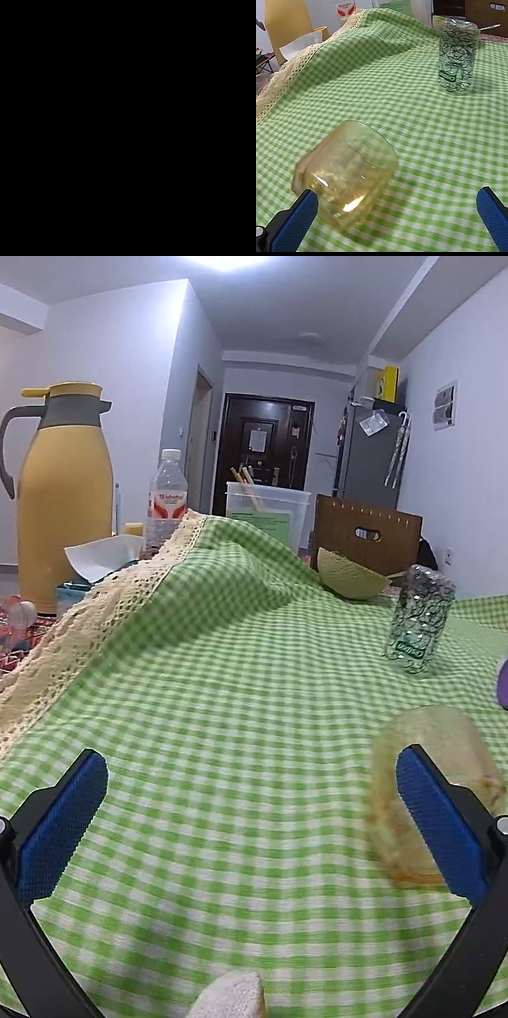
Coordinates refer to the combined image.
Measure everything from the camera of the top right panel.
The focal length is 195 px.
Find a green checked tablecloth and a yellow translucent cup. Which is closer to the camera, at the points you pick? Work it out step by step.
Green checked tablecloth: pixel (446, 164), depth ≈ 22.0 cm
Yellow translucent cup: pixel (346, 172), depth ≈ 14.8 cm
Depths: 14.8 < 22.0
Closer: yellow translucent cup
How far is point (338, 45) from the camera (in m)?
0.390
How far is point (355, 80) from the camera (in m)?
0.392
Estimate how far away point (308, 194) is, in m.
0.097
